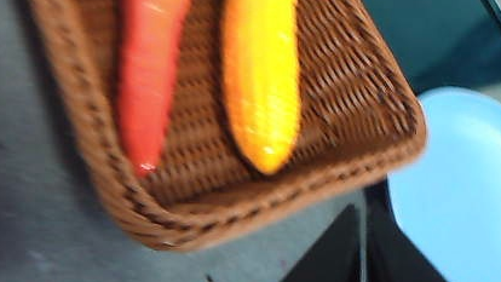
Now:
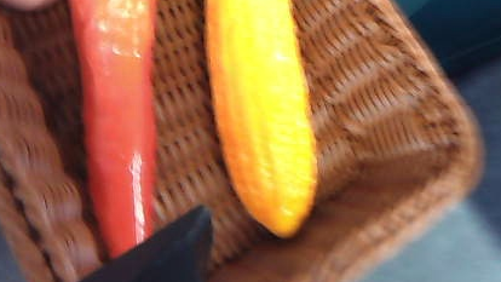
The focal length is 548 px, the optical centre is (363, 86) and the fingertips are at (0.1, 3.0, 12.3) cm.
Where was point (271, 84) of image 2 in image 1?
[274, 53]
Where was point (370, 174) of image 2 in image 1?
[340, 146]
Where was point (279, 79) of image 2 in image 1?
[280, 51]
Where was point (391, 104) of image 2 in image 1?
[363, 97]
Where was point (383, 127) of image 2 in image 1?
[354, 116]
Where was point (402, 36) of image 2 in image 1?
[379, 44]
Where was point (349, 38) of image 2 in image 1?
[335, 44]
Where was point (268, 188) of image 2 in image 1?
[261, 128]
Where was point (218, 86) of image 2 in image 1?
[230, 51]
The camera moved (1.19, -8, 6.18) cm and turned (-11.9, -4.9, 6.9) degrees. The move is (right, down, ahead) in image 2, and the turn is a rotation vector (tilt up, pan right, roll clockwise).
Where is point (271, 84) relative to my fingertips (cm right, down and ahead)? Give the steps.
In image 1: (274, 53)
Lens distortion: small
With the camera's turn undone = (274, 53) rotated by (11.9, 4.9, -6.9) degrees = (309, -55)
Shift in y = -55 - 84 = -139 px
Pixels from centre = -55 - 86 = -141 px
Depth = (focal length · move down - pixels from centre · move ahead) / shift = (548 · (-8) - (-141) · 6.18) / (-139) = (-4384 - (-871.38)) / (-139) = -3512.62 / (-139) = 25.3 cm
Right of the camera = (x - centre x) · depth / focal length = (271 - 363) · 25.3 / 548 = -4.2 cm
Down from the camera = (y - centre y) · depth / focal length = (84 - 86) · 25.3 / 548 = -0.1 cm
Offset = (right, down, depth) - fingertips = (-4.2, -0.1, 25.3) - (0.1, 3.0, 12.3) = (-4.3, -3.1, 13.0) cm
Is that point where the fingertips would close? no
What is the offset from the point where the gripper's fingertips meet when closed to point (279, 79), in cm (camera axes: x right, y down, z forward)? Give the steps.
In image 1: (280, 51)
Lens distortion: small
With the camera's turn undone = (280, 51) rotated by (11.9, 4.9, -6.9) degrees = (315, -58)
Shift in y = -58 - 79 = -137 px
Pixels from centre = -58 - 86 = -144 px
Depth = (focal length · move down - pixels from centre · move ahead) / shift = (548 · (-8) - (-144) · 6.18) / (-137) = (-4384 - (-889.92)) / (-137) = -3494.08 / (-137) = 25.5 cm
Right of the camera = (x - centre x) · depth / focal length = (279 - 363) · 25.5 / 548 = -3.9 cm
Down from the camera = (y - centre y) · depth / focal length = (79 - 86) · 25.5 / 548 = -0.3 cm
Offset = (right, down, depth) - fingertips = (-3.9, -0.3, 25.5) - (0.1, 3.0, 12.3) = (-4.0, -3.3, 13.2) cm
Is that point where the fingertips would close? no
